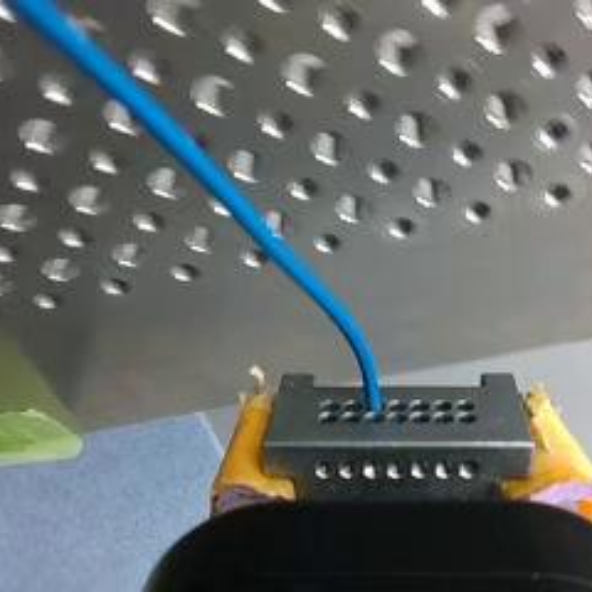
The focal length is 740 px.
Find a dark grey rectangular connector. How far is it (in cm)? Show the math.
Location: (435, 450)
Edge pixels: (267, 437), (531, 437)
Size in pixels = 531 − 267 = 264 px
Physical size ≈ 4.1 cm
Depth = focal length × physical size ÷ size in pixels = 740 × 4.1 ÷ 264 = 11.5 cm
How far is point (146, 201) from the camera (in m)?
0.18
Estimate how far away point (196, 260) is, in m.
0.20
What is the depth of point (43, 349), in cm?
22.6
